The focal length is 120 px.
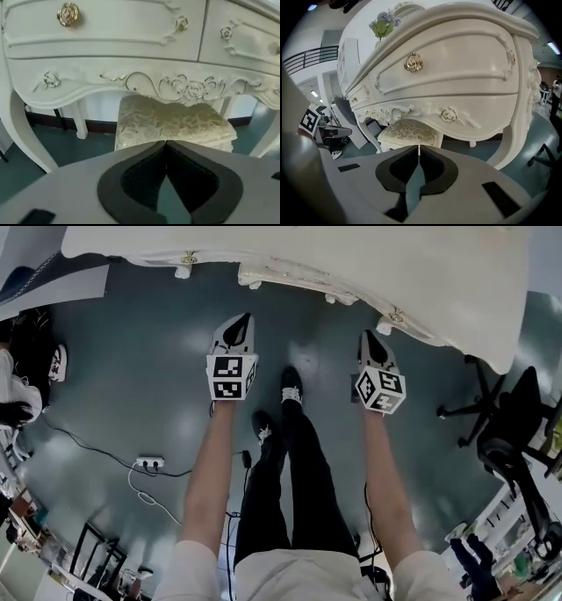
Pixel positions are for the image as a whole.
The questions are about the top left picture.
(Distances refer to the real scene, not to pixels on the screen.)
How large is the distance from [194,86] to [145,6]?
0.160 metres

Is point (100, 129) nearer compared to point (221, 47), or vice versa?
point (221, 47)

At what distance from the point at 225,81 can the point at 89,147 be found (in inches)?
31.59

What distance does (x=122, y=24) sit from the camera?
146 millimetres

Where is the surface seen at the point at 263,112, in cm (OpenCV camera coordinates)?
(124.4, 7.0, 86.2)

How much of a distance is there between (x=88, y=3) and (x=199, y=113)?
38.4cm

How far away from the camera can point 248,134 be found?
787 mm

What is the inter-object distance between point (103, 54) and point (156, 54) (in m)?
0.083

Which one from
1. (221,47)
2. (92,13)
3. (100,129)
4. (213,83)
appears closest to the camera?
(92,13)

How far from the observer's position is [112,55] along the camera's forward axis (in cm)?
17.3

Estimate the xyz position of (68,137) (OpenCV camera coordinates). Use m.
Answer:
(-0.491, 0.185, 0.810)

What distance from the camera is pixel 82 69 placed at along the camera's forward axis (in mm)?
181

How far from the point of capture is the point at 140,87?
20.4 centimetres

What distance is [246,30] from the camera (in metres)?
0.132

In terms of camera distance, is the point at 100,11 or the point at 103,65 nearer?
the point at 100,11

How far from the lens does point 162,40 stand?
0.162 meters

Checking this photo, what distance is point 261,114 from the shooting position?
2.886 ft
